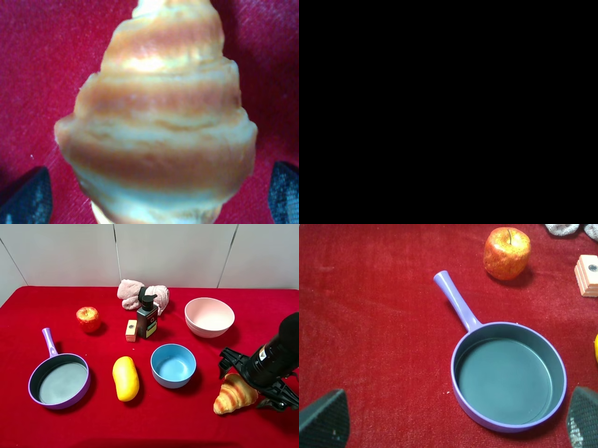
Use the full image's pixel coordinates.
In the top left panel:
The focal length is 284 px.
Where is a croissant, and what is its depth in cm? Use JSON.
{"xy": [159, 121], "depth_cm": 9.7}
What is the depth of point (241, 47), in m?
0.131
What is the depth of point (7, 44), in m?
0.137
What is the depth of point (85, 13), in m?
0.130
